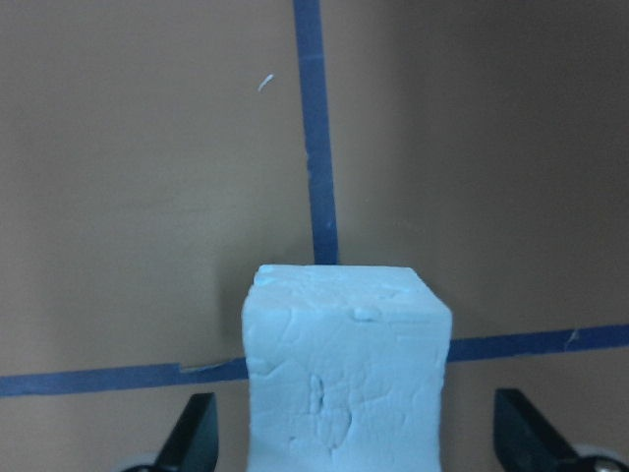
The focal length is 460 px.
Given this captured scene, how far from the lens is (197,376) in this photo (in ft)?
0.627

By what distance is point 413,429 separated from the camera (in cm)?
13.0

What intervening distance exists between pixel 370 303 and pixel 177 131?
10.1cm

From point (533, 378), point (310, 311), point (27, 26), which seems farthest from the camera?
point (533, 378)

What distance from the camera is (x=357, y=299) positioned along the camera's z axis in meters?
0.136

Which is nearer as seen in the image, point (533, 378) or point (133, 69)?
point (133, 69)

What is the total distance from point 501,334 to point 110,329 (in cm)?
16.2

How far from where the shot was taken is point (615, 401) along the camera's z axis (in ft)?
0.644

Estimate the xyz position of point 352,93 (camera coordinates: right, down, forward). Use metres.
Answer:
(0.013, -0.055, 0.175)

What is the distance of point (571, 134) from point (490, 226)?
4.7 centimetres

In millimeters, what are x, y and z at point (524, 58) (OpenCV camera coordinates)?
(79, -68, 173)

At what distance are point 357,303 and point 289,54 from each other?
0.325 ft

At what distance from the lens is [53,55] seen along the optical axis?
17.0 cm

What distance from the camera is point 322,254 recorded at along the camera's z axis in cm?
18.4

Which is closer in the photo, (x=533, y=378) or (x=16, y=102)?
(x=16, y=102)

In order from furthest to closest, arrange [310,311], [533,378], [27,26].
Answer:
[533,378] > [27,26] > [310,311]

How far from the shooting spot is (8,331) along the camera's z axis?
0.187 meters

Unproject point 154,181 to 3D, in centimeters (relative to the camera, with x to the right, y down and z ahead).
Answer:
(-6.4, -2.2, 17.9)

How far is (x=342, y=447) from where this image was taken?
0.131 meters

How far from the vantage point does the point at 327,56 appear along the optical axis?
17.2 centimetres

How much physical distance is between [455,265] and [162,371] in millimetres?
129

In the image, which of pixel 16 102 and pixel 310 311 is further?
pixel 16 102

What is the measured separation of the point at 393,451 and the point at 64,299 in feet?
0.462
